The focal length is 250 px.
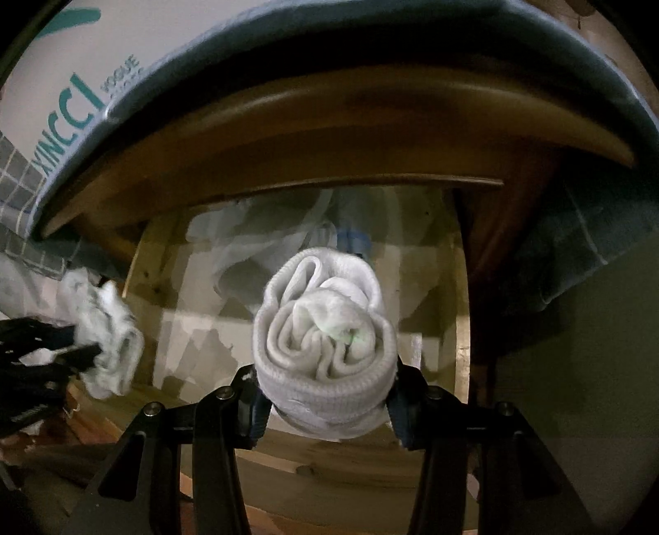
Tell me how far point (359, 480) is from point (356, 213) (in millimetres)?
256

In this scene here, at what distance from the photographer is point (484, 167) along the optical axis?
97 millimetres

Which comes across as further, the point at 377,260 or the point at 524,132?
the point at 377,260

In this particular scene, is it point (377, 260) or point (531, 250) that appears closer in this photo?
point (531, 250)

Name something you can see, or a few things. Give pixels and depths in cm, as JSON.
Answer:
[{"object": "drawer", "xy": [461, 321], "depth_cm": 14.9}, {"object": "tight white rolled garment", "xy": [325, 333], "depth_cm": 8.7}]

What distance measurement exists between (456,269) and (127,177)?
0.658 ft

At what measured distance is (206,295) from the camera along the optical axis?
287 millimetres

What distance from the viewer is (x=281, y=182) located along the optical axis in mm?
128

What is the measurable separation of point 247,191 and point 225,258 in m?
0.18

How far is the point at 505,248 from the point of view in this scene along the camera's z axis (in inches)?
6.03

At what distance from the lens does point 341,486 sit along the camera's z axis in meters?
0.12

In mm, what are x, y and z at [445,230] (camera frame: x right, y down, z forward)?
(94, -39, 185)

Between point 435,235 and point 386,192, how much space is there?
78mm

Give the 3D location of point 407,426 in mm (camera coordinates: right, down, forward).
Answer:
(25, 47, 69)

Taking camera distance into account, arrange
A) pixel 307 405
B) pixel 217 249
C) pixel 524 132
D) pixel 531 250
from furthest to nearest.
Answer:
pixel 217 249 → pixel 531 250 → pixel 307 405 → pixel 524 132

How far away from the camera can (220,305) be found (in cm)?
27.7

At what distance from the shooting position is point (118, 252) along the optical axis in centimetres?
24.7

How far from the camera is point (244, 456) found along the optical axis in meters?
0.15
